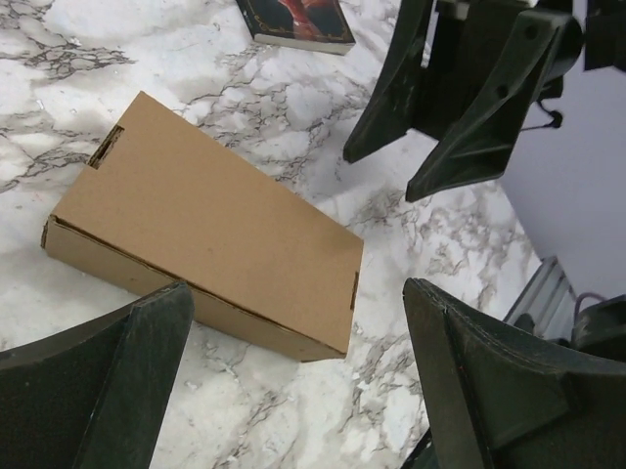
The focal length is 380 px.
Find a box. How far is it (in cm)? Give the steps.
Pixel: (163, 207)
Edges: (86, 167), (348, 339)
Size in pixels = sqrt((348 - 86)^2 + (339 - 167)^2) = 313 px
Physical size: about 17.9 cm
Distance from the camera = focal length * physical size / size in pixels = 380 * 17.9 / 313 = 21.7 cm
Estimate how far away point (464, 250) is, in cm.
50.0
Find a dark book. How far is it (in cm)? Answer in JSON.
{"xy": [311, 24], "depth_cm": 42.6}
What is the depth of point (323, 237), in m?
0.27
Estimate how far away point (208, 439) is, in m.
0.23
